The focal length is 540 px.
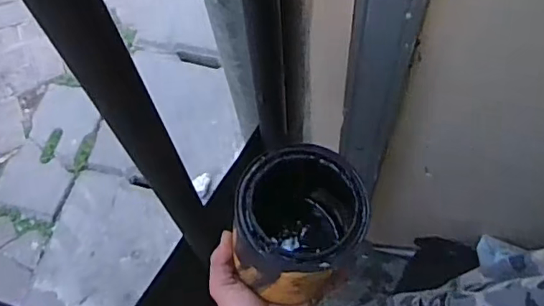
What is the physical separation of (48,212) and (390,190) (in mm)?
1074

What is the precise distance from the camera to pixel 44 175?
1.796m

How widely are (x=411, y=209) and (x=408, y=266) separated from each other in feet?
0.506

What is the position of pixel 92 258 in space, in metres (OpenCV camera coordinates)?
(-0.548, 0.322, 1.672)

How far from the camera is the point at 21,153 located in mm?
1854

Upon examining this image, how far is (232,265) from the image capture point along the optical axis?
51.8 cm

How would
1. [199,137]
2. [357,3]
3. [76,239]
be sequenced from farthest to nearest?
1. [199,137]
2. [76,239]
3. [357,3]

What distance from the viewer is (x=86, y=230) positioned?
170.1 centimetres

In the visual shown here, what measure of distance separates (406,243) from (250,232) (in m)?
1.023

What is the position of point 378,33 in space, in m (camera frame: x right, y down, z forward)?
(0.122, -0.137, 0.622)

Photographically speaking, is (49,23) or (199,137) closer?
(49,23)

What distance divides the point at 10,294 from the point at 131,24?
3.320 feet

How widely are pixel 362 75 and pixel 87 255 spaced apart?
1255mm

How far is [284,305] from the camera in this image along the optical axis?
51.7 cm

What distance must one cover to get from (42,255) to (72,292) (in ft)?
0.543

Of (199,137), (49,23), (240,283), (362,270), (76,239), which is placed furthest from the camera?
(199,137)

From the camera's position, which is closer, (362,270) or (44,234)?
(362,270)

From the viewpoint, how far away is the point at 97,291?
1637 mm

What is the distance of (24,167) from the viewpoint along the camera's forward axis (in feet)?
5.991

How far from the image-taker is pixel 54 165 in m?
1.800

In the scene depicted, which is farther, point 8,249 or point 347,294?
point 8,249

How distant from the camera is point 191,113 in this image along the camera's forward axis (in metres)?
1.871

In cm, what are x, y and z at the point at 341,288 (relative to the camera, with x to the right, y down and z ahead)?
(18.8, 36.2, 144.5)
